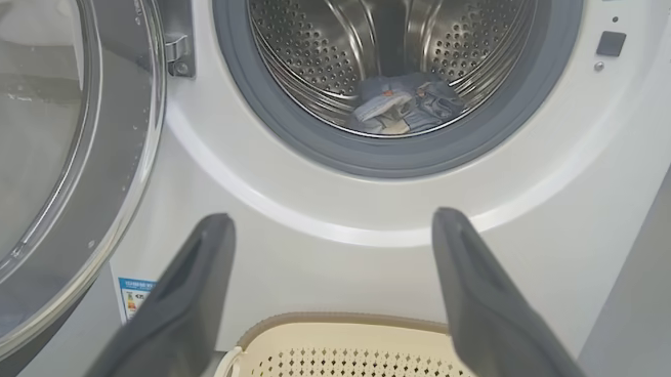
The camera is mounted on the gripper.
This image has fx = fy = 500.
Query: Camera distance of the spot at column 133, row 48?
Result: about 31.2 cm
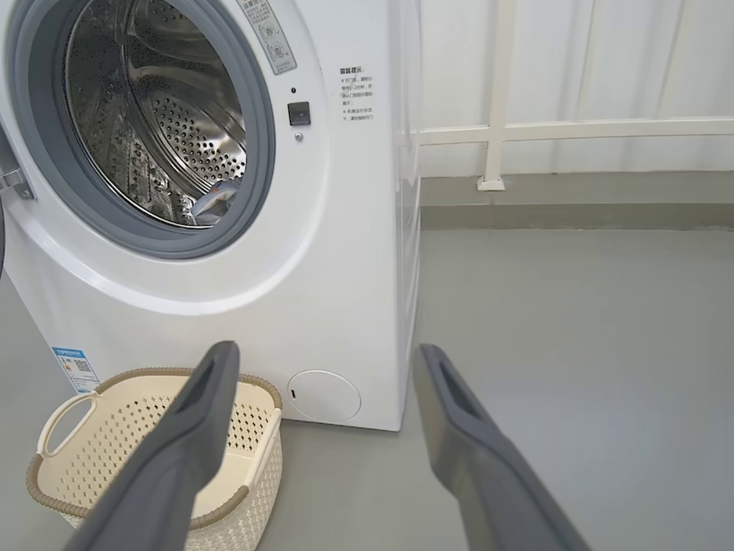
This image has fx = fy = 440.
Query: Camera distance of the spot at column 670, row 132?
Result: about 114.2 cm
